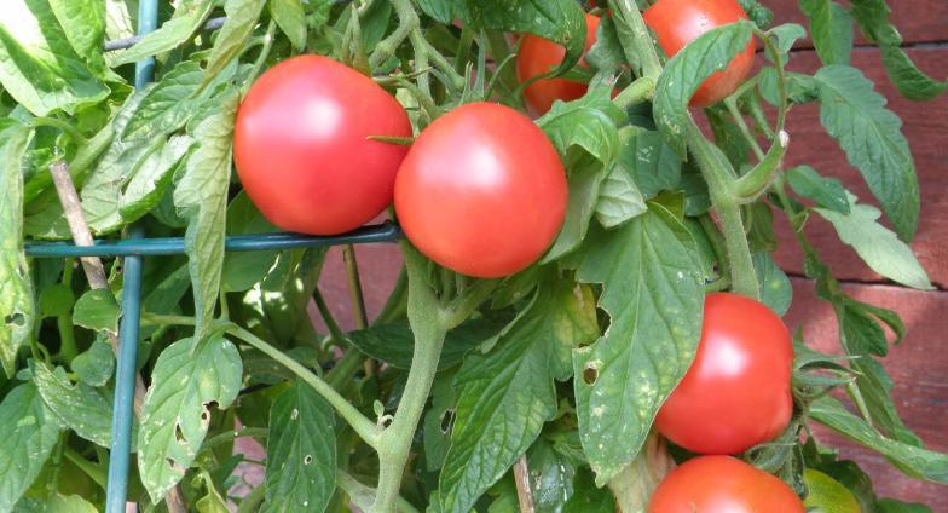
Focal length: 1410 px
Is the green tomato leaf at pixel (x=636, y=334) more than 9 cm wide, edge to edge?
=> No.
how long the green tomato leaf at pixel (x=636, y=334) is?
=> 10.7 cm.
Estimate how far the ripe red tomato at pixel (x=318, y=145) lies from the green tomato leaf at pixel (x=636, y=334) in the physical scene.
=> 14.1 cm.
I'm wondering whether the ripe red tomato at pixel (x=318, y=145) is less wide than 10 cm.
=> Yes.
